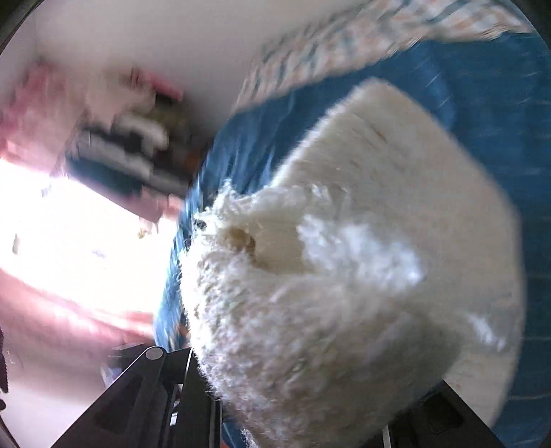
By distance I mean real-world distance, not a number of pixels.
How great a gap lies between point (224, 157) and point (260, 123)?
18.6 centimetres

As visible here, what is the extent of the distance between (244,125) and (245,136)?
8.0 cm

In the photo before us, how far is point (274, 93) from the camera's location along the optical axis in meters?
0.717

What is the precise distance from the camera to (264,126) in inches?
26.03

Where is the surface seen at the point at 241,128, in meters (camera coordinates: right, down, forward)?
(-0.131, -0.364, 0.781)

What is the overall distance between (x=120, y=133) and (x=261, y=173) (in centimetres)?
158.3

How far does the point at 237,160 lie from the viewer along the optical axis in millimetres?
696

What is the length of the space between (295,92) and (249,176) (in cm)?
32.5

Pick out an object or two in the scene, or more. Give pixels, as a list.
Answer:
- blue bedspread (511, 118)
- white fluffy garment (350, 279)

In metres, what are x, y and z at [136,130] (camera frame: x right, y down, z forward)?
(-1.145, -0.792, 1.443)

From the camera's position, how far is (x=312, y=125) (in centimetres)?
50.7

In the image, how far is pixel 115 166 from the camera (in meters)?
1.408

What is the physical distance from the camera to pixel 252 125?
2.374ft

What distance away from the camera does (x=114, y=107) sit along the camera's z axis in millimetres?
1246

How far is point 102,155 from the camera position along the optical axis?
1289mm
